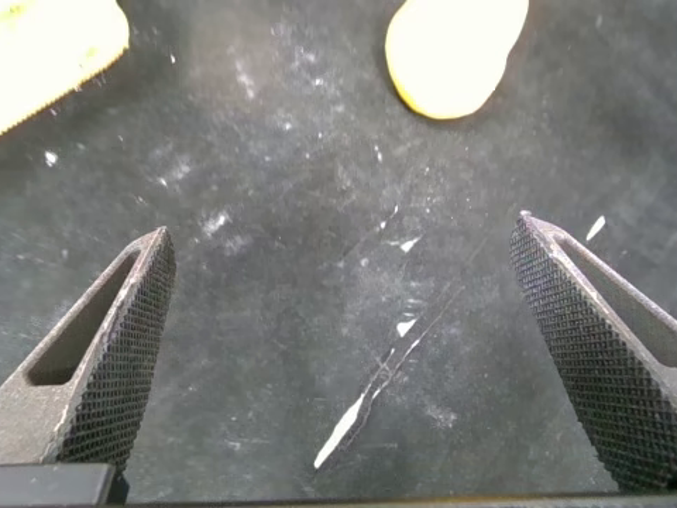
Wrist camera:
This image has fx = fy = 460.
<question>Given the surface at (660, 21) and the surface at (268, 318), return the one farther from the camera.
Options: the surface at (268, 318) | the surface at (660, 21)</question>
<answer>the surface at (660, 21)</answer>
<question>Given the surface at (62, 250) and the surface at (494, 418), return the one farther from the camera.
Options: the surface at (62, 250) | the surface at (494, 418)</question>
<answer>the surface at (494, 418)</answer>
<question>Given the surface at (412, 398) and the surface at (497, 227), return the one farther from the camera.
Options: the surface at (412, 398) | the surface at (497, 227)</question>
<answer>the surface at (497, 227)</answer>
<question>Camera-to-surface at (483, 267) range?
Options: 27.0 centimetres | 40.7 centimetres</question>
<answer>27.0 centimetres</answer>
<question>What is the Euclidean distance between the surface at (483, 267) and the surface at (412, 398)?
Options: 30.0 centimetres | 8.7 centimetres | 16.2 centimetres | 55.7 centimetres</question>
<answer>8.7 centimetres</answer>
